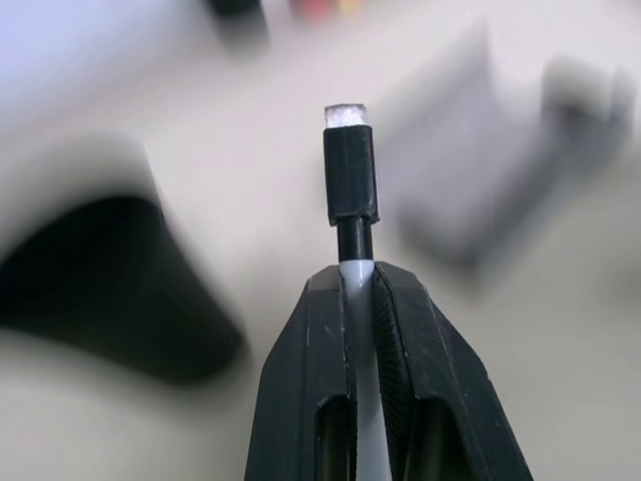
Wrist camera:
| point-to-point distance the spot at [369, 228]–the black marker located at [351, 191] | 0.01 metres |
| the spot at [369, 228] camera range | 0.10 metres |
| camera depth of the spot at [446, 354] | 0.06 metres |
